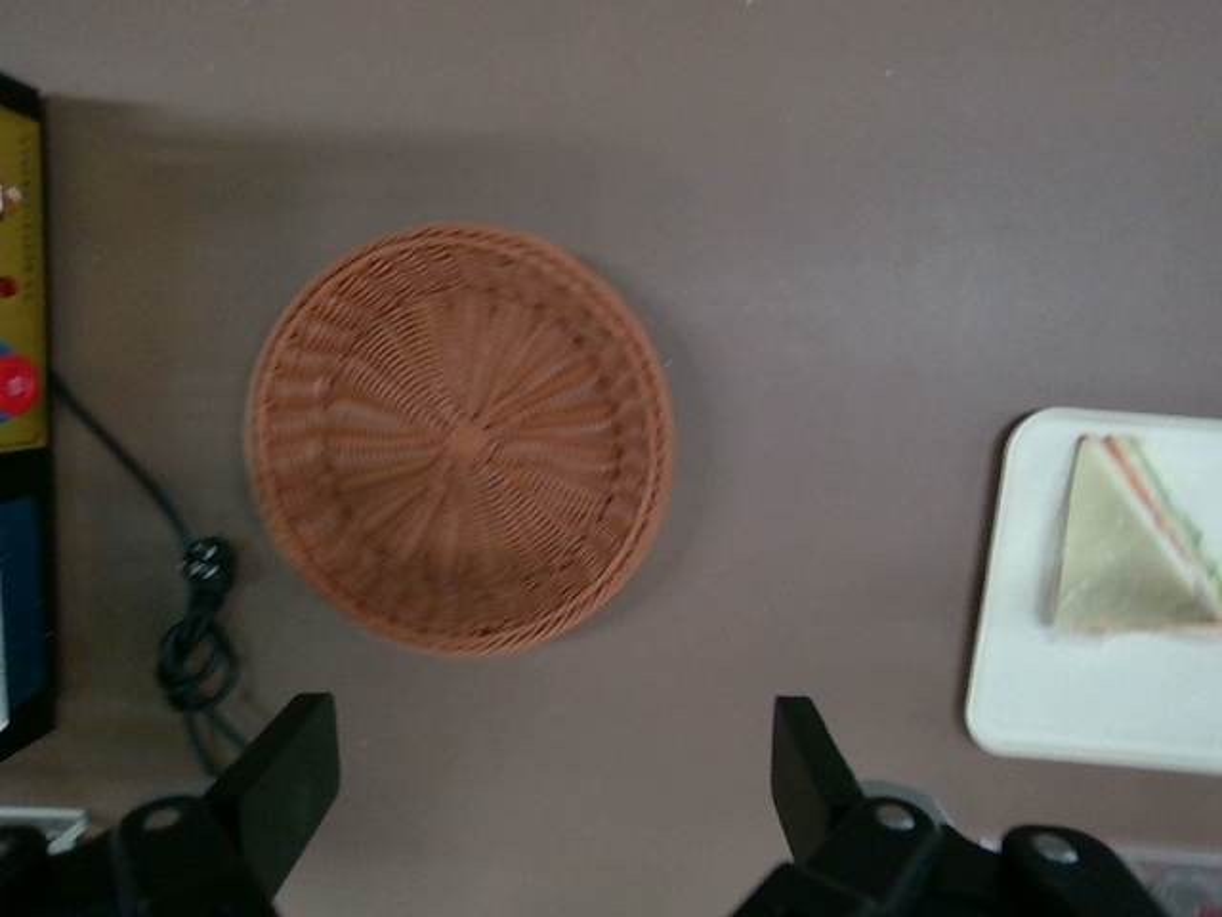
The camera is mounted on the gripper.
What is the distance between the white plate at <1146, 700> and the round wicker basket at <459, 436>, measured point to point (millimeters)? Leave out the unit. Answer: 556
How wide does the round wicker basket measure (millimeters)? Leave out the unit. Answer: 291
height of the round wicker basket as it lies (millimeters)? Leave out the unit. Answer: 57
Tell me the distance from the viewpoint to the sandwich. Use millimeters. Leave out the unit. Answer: 546
